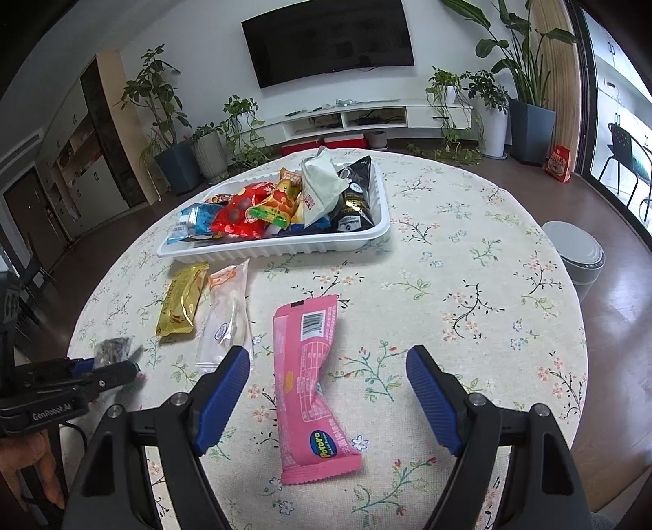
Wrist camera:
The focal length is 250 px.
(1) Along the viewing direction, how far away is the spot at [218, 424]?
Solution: 7.2 cm
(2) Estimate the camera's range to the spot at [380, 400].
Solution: 13.3 cm
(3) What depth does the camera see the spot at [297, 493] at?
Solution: 10.0 cm
